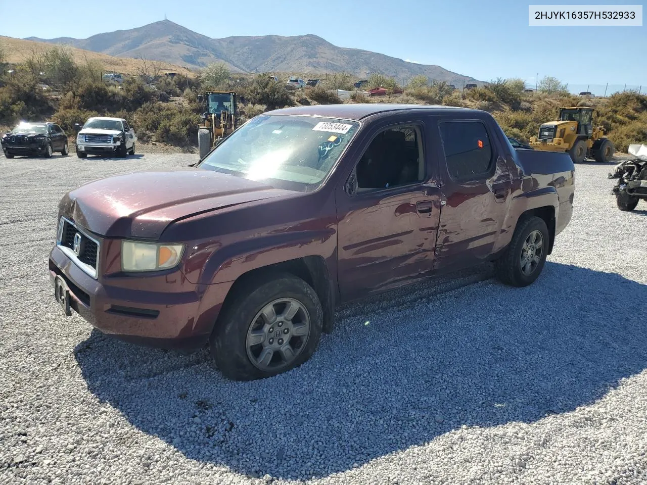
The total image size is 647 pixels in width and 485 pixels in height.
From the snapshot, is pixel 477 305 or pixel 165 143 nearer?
pixel 477 305

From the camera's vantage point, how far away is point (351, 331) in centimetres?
411

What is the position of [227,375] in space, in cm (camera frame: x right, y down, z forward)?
(-64, 89, 320)

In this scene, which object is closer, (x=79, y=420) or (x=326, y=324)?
(x=79, y=420)

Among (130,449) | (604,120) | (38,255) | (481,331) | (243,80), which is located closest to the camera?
(130,449)

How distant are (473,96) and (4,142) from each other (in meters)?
32.7

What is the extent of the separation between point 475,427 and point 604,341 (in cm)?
196

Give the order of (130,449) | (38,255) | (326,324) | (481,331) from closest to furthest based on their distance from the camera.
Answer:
(130,449)
(326,324)
(481,331)
(38,255)

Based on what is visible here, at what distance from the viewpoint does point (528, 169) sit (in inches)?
199

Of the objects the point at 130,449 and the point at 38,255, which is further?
the point at 38,255

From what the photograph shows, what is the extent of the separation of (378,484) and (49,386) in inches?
86.8

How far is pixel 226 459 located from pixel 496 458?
4.85ft

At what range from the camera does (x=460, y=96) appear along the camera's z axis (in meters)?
40.1

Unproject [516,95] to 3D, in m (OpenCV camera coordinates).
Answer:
(15.65, -11.88, 38.88)

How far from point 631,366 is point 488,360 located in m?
1.12

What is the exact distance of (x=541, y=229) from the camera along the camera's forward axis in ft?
17.3

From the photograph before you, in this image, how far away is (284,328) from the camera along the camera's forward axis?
10.9 feet

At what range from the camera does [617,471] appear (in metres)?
2.60

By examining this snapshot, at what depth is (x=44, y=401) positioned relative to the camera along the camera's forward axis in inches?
118

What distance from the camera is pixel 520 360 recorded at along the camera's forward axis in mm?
3744

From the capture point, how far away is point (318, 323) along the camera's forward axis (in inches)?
136

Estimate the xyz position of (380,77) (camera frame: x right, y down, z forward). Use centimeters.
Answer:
(610, -1770, 5153)

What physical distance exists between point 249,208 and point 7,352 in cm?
217
